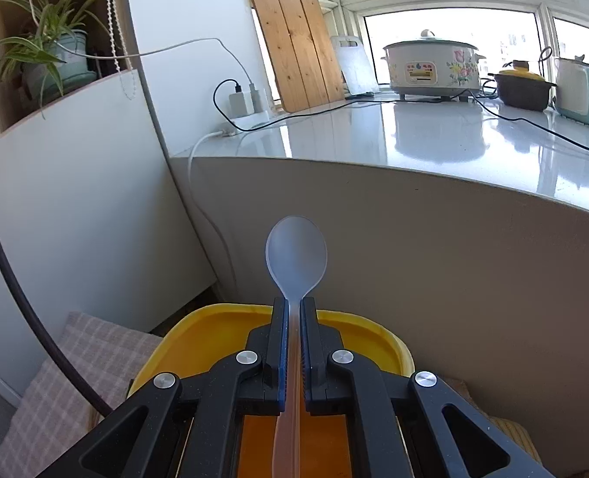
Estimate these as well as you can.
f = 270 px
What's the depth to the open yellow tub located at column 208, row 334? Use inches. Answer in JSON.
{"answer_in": 6.4}

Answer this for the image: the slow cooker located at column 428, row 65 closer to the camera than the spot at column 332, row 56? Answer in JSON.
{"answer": true}

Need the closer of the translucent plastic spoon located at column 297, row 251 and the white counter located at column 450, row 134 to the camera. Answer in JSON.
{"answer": "translucent plastic spoon"}

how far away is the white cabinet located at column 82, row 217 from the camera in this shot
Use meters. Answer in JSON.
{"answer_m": 0.365}

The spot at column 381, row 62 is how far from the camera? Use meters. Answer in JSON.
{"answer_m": 0.769}

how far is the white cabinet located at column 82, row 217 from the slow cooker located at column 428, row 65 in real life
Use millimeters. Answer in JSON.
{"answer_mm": 755}

